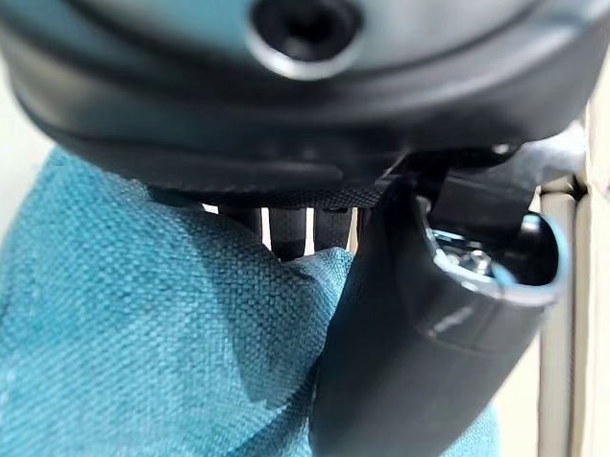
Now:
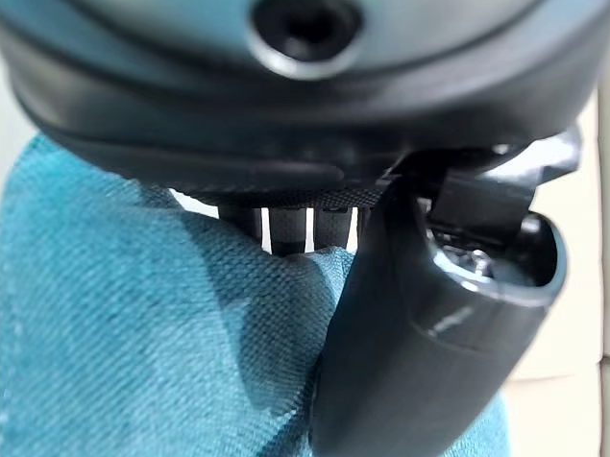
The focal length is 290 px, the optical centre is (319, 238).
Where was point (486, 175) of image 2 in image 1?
moved
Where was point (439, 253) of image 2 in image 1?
on the gripper
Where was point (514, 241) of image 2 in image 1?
on the gripper
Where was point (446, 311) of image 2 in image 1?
on the gripper
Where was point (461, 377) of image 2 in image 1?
on the gripper
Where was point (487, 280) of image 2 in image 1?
on the gripper
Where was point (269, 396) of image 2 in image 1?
moved
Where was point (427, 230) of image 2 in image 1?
on the gripper
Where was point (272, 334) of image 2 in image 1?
moved
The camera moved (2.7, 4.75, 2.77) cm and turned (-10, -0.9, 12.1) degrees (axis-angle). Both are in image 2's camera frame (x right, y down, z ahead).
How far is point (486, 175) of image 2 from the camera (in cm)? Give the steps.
Match in image 1: it moved, so can't triangulate
Depth by eye: about 5.9 cm
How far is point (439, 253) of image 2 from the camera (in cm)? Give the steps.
Match in image 1: it moves with the camera, so can't triangulate
Depth by eye: about 5.7 cm
